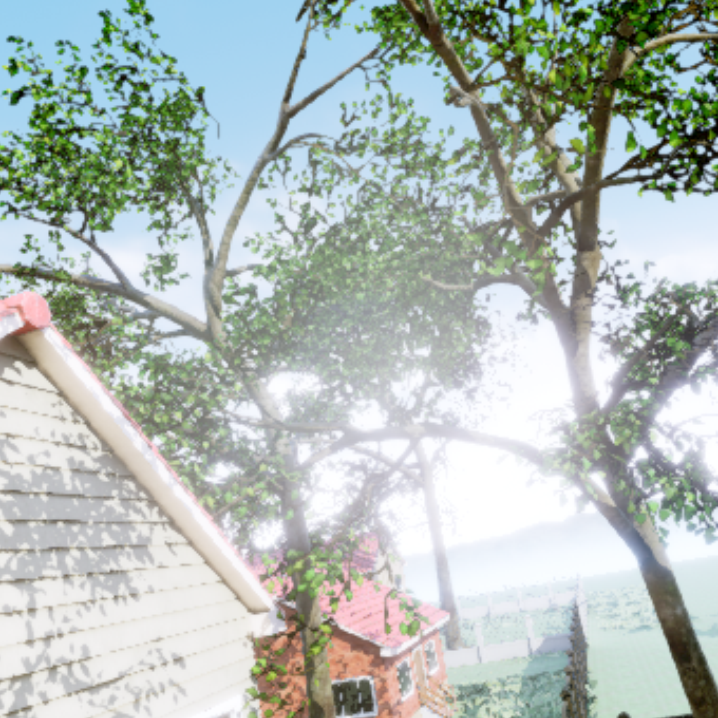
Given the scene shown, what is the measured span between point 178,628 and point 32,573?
87.6 inches

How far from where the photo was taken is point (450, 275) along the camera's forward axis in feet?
50.0

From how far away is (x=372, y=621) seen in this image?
87.9 feet

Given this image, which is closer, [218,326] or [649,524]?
[649,524]

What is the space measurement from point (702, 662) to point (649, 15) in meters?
11.7

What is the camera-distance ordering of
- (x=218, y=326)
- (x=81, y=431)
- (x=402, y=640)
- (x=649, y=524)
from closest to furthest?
(x=81, y=431) → (x=649, y=524) → (x=218, y=326) → (x=402, y=640)

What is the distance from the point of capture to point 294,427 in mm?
11603

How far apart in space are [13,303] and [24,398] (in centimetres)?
87

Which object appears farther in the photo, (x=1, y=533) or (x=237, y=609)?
(x=237, y=609)

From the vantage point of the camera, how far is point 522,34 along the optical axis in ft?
24.1

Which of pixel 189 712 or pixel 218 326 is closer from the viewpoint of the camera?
pixel 189 712

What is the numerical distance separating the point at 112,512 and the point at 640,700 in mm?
25511

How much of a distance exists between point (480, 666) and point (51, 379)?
38.7 meters

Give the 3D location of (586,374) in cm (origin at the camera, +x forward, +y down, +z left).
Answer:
(1271, 33, -435)

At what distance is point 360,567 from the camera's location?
54306 millimetres

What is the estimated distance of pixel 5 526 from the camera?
5.75 meters

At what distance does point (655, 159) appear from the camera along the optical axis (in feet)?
37.6

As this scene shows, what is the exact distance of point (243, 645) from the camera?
8.82m

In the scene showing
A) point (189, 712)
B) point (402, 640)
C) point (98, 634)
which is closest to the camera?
point (98, 634)

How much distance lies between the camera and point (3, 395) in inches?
240

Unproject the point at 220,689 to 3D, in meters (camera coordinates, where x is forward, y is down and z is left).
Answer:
(8.05, 3.99, 1.65)

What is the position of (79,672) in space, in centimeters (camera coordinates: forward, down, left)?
(608, 284, 250)

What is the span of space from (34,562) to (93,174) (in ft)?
42.7
